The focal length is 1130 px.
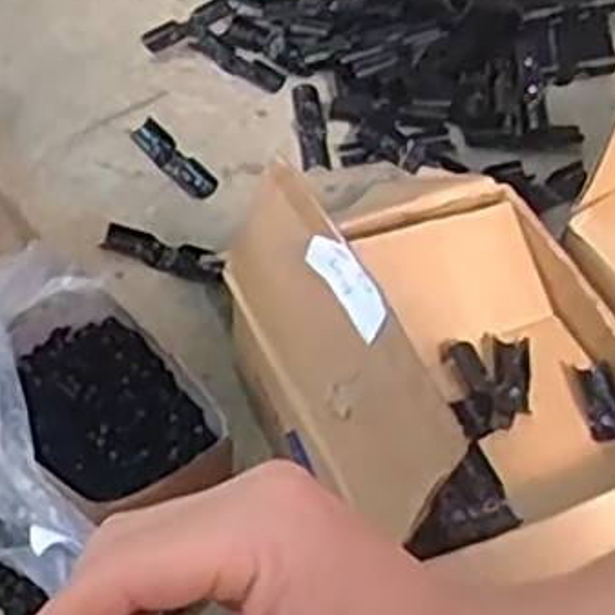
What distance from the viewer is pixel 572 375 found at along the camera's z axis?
983 millimetres

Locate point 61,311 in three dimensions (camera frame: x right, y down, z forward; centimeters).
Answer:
(-21.9, 0.3, 100.6)

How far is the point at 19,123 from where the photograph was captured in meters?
1.229

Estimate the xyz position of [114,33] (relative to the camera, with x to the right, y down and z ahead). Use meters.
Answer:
(-0.225, -0.318, 1.310)

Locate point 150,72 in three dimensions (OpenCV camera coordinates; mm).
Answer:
(-179, -268, 1286)

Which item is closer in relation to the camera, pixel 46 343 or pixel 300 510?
pixel 300 510

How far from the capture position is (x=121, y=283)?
3.637 feet

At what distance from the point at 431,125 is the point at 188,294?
34.4 centimetres

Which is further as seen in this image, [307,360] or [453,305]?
[453,305]

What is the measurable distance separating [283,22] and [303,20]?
25 mm

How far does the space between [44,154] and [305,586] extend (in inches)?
38.76

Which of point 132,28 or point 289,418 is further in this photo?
point 132,28

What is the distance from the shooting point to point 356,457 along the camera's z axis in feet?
2.664

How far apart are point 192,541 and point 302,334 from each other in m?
0.583

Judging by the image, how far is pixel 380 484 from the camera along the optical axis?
0.791m

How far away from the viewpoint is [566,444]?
36.94 inches

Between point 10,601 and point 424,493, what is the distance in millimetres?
365

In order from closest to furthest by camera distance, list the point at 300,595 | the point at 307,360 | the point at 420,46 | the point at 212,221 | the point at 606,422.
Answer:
the point at 300,595 → the point at 307,360 → the point at 606,422 → the point at 212,221 → the point at 420,46

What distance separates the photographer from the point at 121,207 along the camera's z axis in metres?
1.157

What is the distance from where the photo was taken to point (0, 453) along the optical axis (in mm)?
876

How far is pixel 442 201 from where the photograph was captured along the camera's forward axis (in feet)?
3.402

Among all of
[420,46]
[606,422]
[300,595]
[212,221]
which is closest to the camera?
[300,595]

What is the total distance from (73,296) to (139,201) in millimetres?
187
